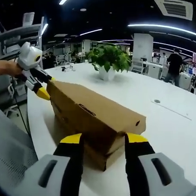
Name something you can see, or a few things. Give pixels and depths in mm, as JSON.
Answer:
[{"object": "potted plant", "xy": [109, 60], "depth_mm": 626}]

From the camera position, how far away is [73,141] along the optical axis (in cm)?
9.0

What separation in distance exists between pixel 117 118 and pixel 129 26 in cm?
492.7

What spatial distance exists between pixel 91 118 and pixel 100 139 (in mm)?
34

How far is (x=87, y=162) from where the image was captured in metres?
0.189

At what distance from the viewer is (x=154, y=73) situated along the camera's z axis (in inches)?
98.99

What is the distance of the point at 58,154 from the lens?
0.213 ft

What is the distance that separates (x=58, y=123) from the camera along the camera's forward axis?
1.022ft

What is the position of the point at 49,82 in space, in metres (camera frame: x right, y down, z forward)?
(-0.155, -0.049, 0.257)

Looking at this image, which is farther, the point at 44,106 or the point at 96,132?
the point at 44,106

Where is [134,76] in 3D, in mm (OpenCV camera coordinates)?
(398, -232, 902)

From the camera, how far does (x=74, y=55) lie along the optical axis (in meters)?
5.527

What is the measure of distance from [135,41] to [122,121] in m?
6.079

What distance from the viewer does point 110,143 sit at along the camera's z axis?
10.8cm

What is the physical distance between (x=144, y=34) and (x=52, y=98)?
6.079 m

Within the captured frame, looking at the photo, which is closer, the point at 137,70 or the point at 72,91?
the point at 72,91

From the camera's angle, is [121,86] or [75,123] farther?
[121,86]

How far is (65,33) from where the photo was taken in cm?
484.3
